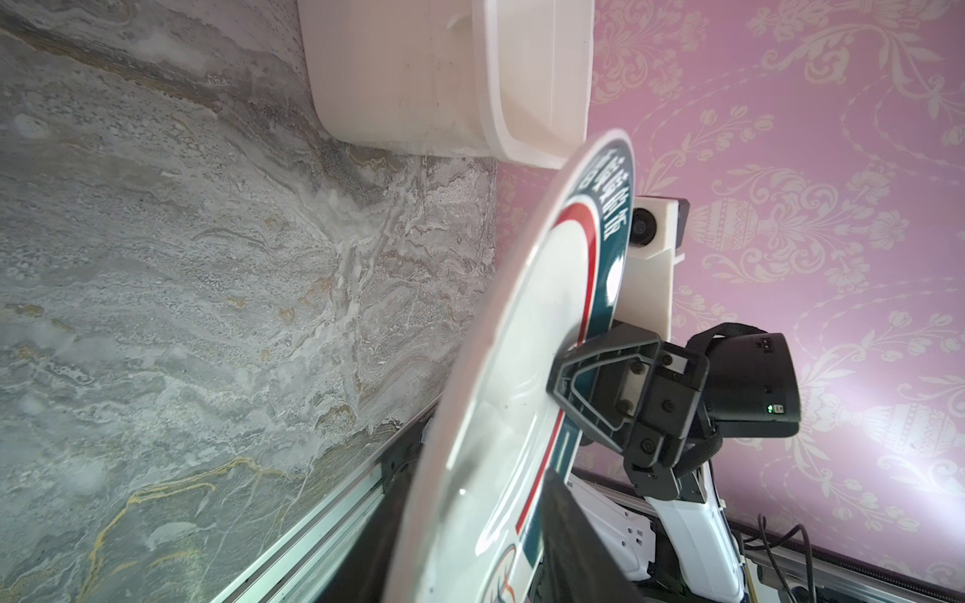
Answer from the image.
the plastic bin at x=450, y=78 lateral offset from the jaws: left 0.015 meters
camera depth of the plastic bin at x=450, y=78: 0.217 meters
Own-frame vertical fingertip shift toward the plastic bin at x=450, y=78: up
